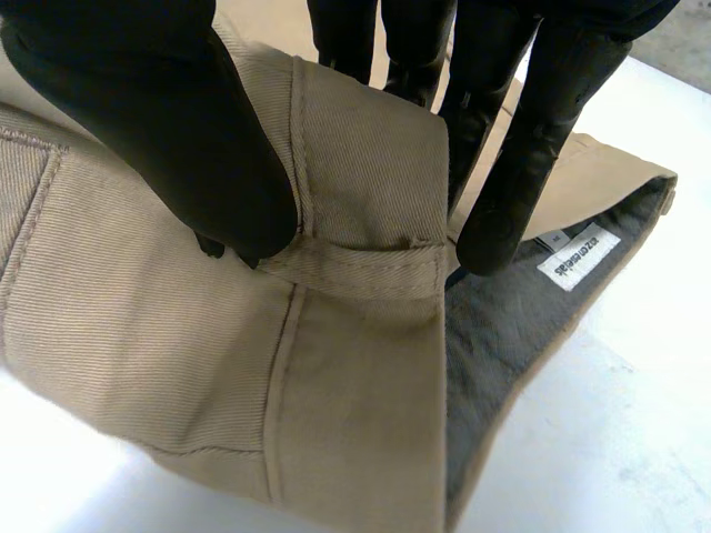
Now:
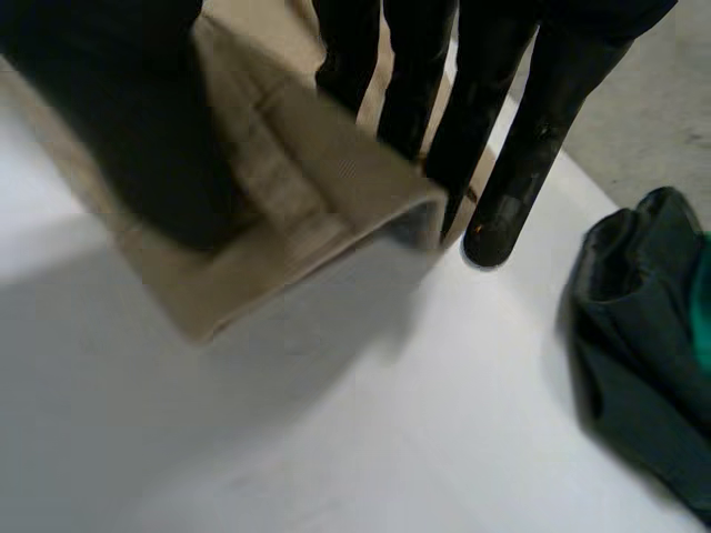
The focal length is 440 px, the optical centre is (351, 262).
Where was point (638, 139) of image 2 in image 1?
out of view
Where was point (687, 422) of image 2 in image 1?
out of view
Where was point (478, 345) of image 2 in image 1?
out of view
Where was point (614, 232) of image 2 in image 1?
out of view
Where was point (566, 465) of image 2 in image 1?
out of view
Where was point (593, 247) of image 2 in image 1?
out of view
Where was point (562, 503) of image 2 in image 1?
out of view
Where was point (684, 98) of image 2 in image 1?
out of view
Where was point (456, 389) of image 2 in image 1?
out of view
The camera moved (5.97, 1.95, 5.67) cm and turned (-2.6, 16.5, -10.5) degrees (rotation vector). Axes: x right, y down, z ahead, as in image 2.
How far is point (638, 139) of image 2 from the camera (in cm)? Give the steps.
Match in image 1: out of view, so can't triangulate
Estimated depth ~ 53.0 cm
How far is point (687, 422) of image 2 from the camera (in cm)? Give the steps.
Match in image 1: out of view, so can't triangulate
Estimated depth ~ 19.8 cm
